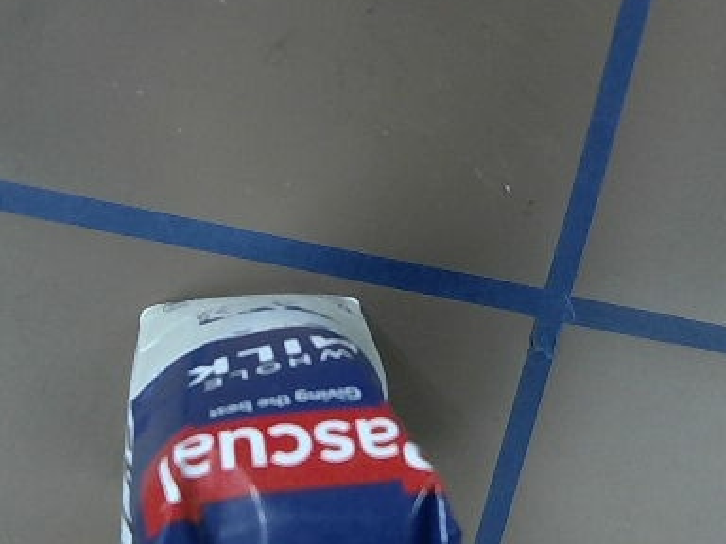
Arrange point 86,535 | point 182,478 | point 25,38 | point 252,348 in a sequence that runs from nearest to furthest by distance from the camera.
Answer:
point 182,478, point 252,348, point 25,38, point 86,535

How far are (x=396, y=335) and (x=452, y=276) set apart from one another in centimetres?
2.8

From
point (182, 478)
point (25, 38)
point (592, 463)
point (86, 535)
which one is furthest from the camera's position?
point (592, 463)

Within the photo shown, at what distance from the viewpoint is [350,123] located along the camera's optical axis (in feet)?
0.96

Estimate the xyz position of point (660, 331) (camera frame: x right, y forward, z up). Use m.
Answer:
(0.106, 0.324, -0.022)

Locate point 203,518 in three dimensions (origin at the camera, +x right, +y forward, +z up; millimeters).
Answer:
(-24, 132, -38)

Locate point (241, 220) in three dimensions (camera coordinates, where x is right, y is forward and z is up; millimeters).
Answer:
(-41, 293, 17)

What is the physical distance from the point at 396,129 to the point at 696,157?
0.10m

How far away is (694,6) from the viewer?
304 millimetres

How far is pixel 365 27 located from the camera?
0.945 ft

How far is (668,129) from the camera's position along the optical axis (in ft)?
1.02

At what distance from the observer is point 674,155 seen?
0.31 meters

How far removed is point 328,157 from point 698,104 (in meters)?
0.13

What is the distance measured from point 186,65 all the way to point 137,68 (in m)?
0.02

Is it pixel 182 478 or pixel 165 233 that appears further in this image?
pixel 165 233

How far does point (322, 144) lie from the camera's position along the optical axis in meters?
0.29

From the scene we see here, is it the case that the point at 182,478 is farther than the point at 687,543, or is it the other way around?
the point at 687,543

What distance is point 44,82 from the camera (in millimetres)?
275

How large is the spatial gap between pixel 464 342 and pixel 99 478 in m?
0.14

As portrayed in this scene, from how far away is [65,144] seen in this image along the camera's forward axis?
27.9 centimetres

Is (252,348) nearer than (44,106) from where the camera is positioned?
Yes

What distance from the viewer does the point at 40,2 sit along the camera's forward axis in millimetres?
271

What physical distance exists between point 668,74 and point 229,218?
155mm
